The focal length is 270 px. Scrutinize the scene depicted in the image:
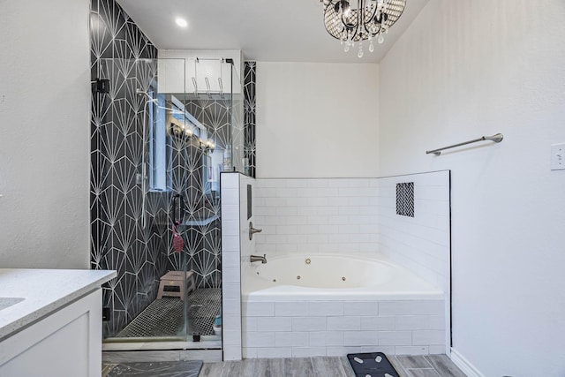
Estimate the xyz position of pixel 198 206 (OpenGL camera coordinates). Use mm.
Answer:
(-635, -133, -2006)

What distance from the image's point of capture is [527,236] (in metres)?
1.29

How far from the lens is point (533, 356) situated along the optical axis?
1.26 m

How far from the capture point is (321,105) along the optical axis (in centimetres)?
306

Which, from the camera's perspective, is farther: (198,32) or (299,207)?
(299,207)

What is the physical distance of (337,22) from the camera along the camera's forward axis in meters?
1.46

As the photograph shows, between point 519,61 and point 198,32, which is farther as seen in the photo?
point 198,32

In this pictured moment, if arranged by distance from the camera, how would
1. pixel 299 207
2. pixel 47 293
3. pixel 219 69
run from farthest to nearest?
1. pixel 299 207
2. pixel 219 69
3. pixel 47 293

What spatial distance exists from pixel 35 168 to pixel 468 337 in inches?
109

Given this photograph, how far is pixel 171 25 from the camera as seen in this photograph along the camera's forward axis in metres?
2.37

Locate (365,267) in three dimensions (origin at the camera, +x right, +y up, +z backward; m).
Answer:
(0.86, -0.82, -2.76)

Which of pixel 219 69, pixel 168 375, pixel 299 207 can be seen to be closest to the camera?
pixel 168 375

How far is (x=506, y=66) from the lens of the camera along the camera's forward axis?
4.64 ft

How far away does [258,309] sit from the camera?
192cm

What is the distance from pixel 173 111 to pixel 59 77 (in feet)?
2.22

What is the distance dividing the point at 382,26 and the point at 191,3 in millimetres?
1527

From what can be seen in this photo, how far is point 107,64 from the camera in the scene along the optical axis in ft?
6.54

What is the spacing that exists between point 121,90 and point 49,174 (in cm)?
85

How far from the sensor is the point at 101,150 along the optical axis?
1.96m

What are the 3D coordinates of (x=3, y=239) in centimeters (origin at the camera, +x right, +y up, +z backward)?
(-132, -24, -126)

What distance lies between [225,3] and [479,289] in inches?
105

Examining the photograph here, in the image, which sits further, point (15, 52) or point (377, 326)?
point (377, 326)

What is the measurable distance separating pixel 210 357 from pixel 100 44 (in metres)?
2.41
